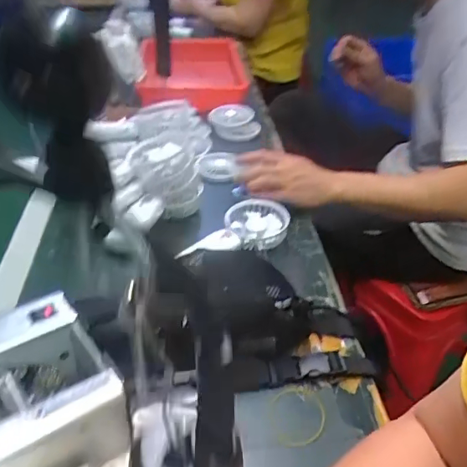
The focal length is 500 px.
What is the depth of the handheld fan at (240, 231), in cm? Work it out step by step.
Edge pixels: (180, 252), (281, 243)
Real span ≈ 14.4 cm
Span in the image = √((281 − 180)² + (252 − 243)²) = 101 px
Depth = focal length × real span / span in the image = 500 × 14.4 / 101 = 71.3 cm
